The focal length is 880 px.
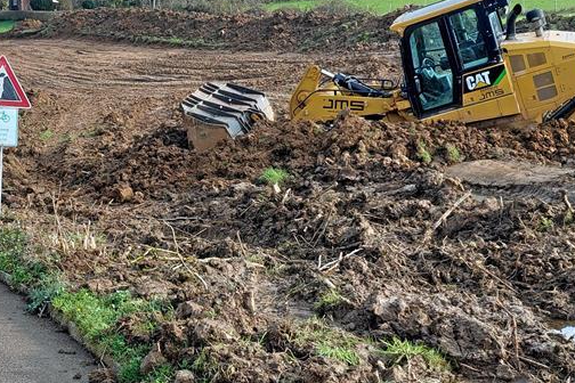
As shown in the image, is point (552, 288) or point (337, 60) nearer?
point (552, 288)

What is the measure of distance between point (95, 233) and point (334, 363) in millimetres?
6005

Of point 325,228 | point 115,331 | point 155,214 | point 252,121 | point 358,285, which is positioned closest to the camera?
point 115,331

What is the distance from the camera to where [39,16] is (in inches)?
2178

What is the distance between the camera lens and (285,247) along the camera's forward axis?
10.1m

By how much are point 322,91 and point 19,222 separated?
6679mm

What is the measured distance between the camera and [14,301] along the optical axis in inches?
340

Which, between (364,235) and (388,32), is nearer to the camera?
(364,235)

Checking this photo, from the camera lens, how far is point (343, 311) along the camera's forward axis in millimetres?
7610

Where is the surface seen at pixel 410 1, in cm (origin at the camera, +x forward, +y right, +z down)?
(4617, 610, -963)

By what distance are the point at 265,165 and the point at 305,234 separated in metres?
4.36

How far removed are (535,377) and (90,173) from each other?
435 inches

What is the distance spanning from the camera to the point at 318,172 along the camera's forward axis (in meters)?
13.4

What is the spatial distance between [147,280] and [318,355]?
9.34 ft

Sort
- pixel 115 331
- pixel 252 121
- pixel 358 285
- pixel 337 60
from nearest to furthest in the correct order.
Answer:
pixel 115 331 < pixel 358 285 < pixel 252 121 < pixel 337 60

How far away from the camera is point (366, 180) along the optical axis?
12.8 metres

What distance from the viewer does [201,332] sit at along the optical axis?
6496 mm

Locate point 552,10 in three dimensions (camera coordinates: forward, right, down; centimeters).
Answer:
(3365, 946, -653)

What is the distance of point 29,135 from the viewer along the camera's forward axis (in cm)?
2179

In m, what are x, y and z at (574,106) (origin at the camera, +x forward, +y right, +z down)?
(14.77, 4.49, -1.34)

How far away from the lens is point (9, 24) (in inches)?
2268

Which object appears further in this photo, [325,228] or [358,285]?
[325,228]

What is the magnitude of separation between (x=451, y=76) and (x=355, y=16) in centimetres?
2262
